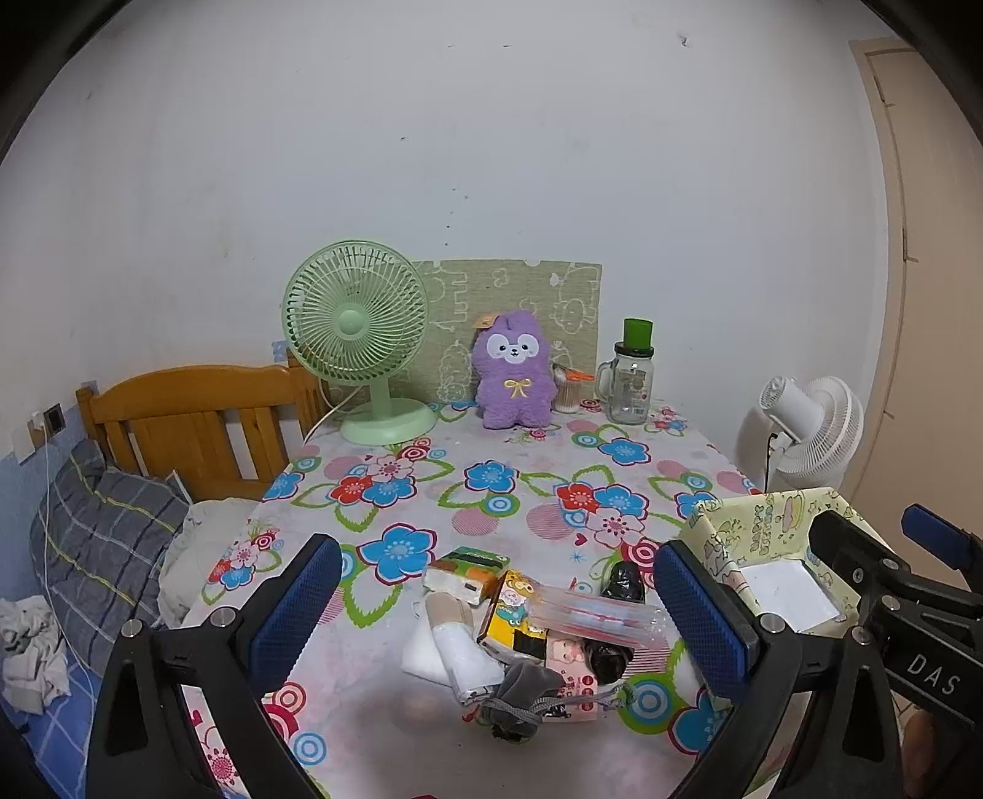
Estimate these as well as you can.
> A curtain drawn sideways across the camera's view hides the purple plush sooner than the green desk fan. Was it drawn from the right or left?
Right
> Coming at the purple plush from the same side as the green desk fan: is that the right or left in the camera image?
Left
